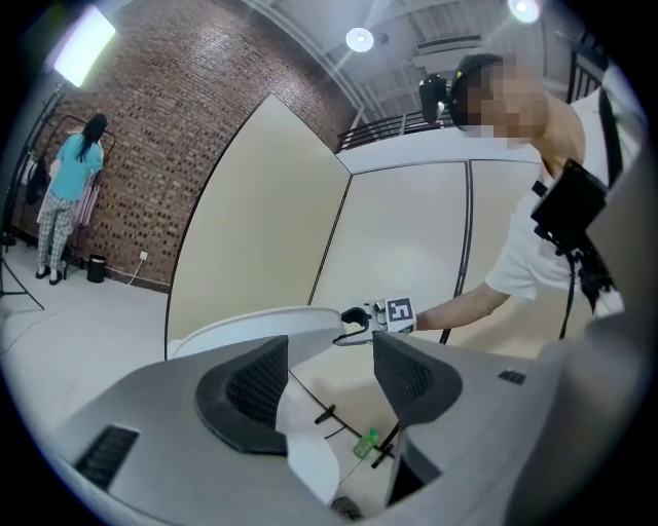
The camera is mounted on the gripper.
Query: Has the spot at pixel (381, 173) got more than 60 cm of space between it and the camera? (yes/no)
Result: yes
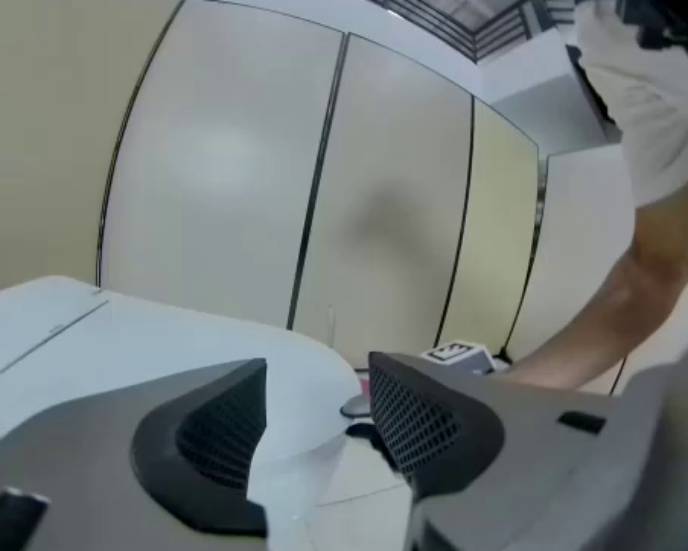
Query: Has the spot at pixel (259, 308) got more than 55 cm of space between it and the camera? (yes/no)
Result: yes
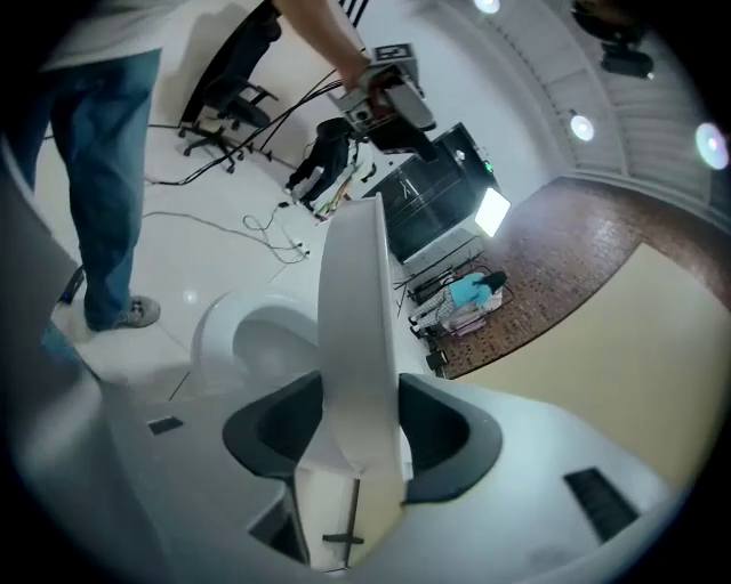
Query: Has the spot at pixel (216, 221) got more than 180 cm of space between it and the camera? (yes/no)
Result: no
